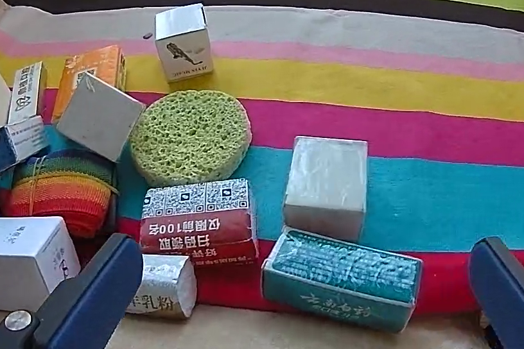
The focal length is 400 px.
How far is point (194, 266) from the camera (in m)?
0.191
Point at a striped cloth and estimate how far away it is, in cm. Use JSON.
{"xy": [512, 31], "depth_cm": 34.9}
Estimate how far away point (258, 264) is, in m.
0.198
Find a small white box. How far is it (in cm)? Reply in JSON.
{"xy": [327, 187], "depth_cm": 19.3}
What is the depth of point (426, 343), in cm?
16.8
